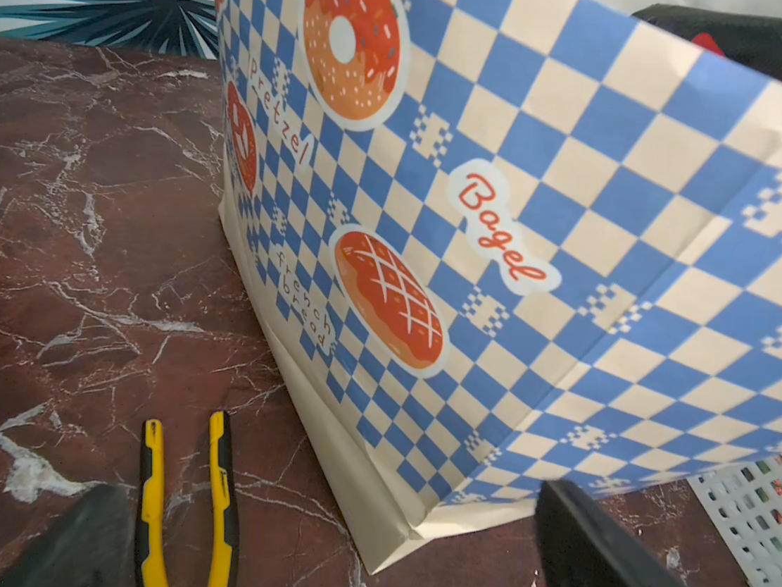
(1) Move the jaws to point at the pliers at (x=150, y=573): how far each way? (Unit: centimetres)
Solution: left 8.8cm and down 15.7cm
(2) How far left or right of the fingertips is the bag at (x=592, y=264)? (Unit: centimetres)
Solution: right 6.2cm
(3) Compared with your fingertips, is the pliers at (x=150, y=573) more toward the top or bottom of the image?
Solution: bottom
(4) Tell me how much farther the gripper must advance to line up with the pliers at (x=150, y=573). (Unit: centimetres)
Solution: ~7.4cm
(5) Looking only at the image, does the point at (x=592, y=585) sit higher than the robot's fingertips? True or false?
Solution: false
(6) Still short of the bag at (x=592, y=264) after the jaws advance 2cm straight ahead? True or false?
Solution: true
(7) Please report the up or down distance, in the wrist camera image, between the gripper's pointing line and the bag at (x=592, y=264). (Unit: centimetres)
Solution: up 3.1cm
